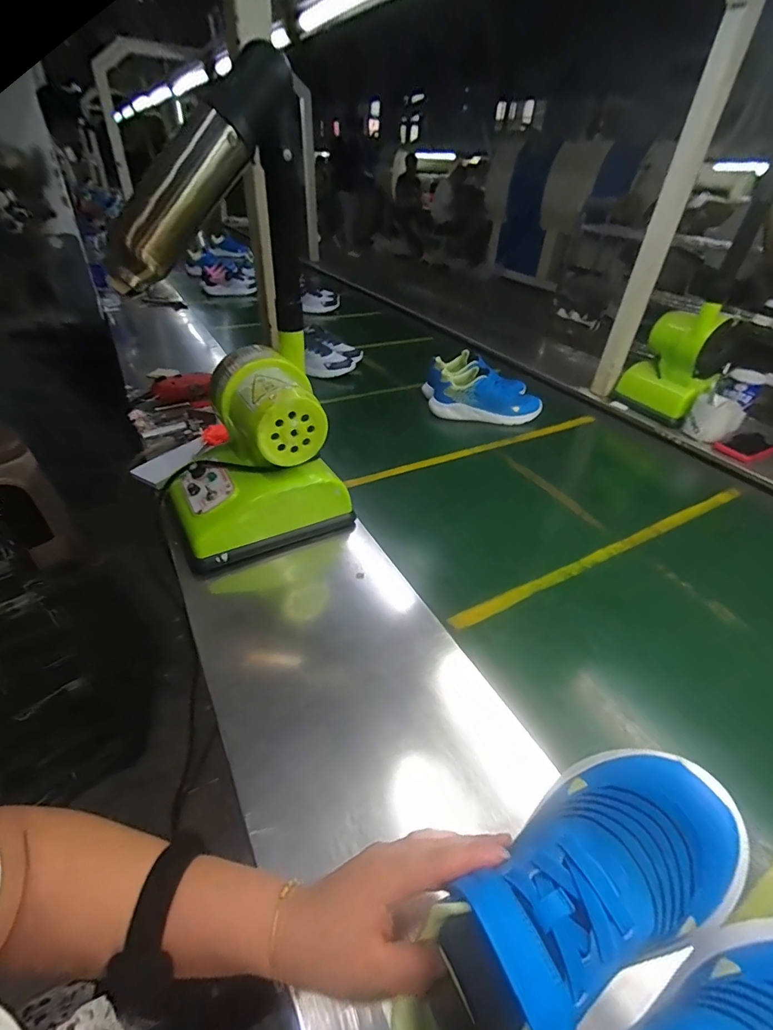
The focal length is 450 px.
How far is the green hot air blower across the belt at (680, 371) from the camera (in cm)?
101.1
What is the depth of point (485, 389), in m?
1.012
